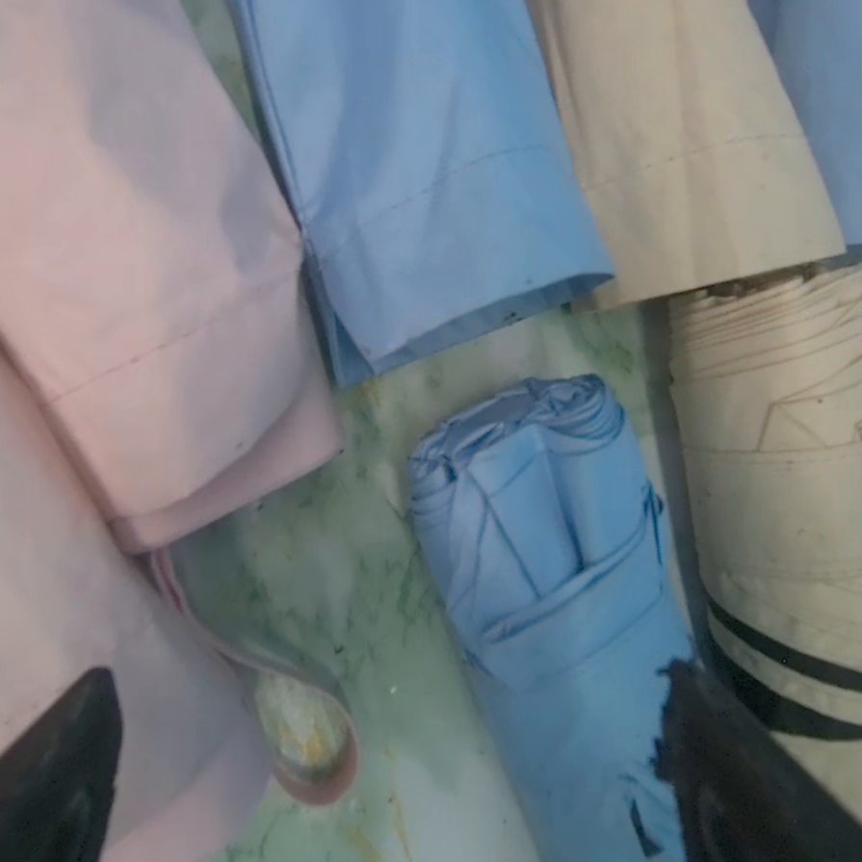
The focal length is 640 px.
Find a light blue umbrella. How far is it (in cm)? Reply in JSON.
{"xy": [541, 514], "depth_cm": 14.0}
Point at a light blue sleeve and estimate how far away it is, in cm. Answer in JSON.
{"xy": [400, 81], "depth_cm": 13.3}
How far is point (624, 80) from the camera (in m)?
0.16
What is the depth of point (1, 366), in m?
0.12
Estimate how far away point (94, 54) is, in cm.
11.9
